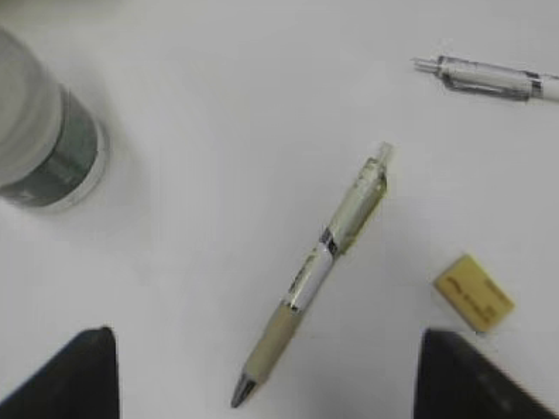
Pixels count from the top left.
Input: the depth at the spot at (463, 134)? Give it in cm.
Output: 35.8
Input: Tell me how far into the scene the spot at (129, 377) sits, measured from the camera. Give it in cm.
Output: 34.2
Input: I need the actual distance from the spot at (463, 134) to the spot at (366, 251), not the on-screen one. Give it in cm.
Output: 7.8
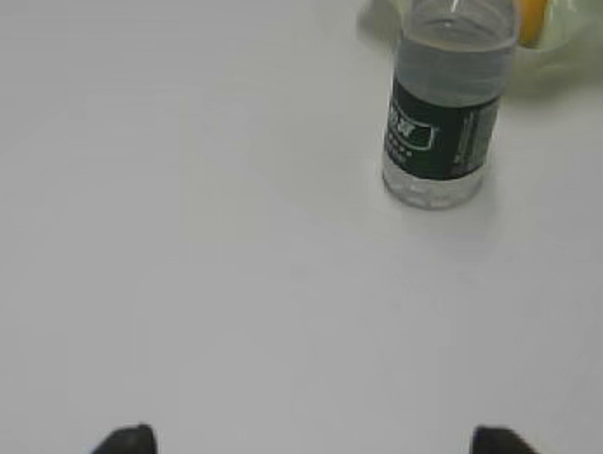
Input: the depth at the spot at (256, 100)? Give it in cm.
Output: 55.5
Input: Tell me how far into the scene the spot at (596, 93) sits, measured from the camera. Give it in cm.
Output: 56.8
Input: I need the actual distance from the spot at (256, 100) to the spot at (157, 414), not the on-screen one. Give it in cm.
Output: 23.9
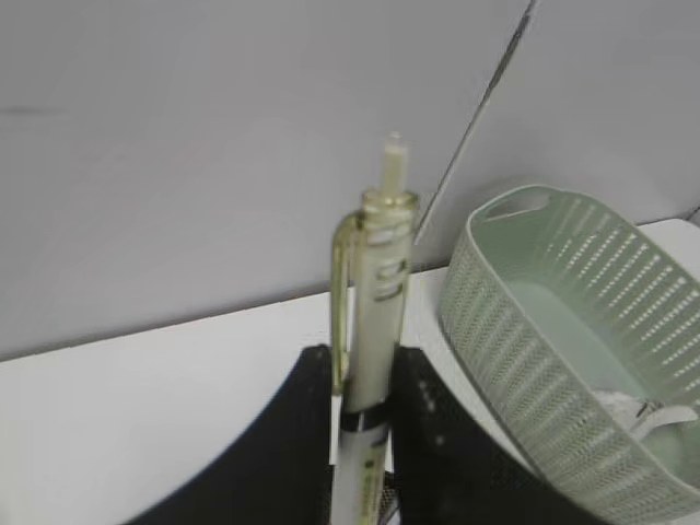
Input: the depth at the spot at (329, 83)? Give it in cm.
Output: 26.3
Input: Tell me how far into the scene the spot at (616, 72) sits, measured from the camera. Give it in cm.
Output: 36.5
Input: I need the actual distance from the spot at (329, 83) to the spot at (261, 189), not the on-screen one. Give it in cm.
Output: 7.4
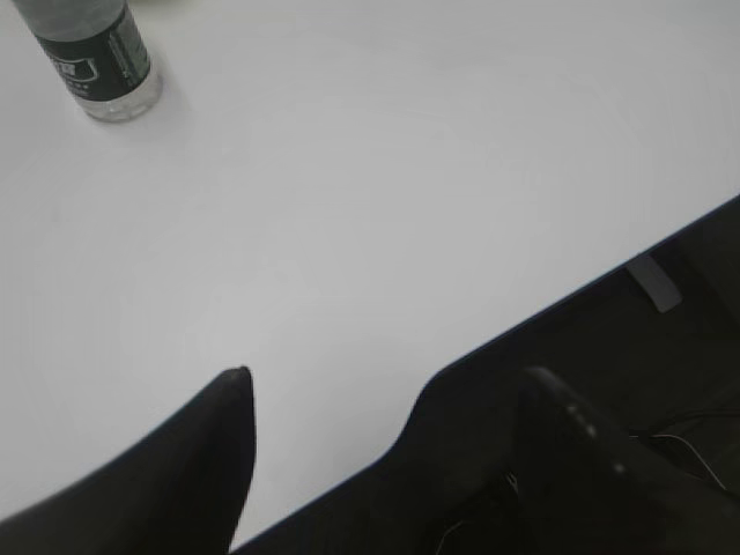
Input: the depth at the spot at (177, 88)? Give it in cm.
Output: 41.5
Input: Tell me how far into the scene the spot at (570, 362) sits, measured from the camera. Give it in cm.
Output: 104.2
Input: I need the actual distance from the spot at (177, 88) to the spot at (287, 73), not the on-screen one. Give it in cm.
Output: 8.0
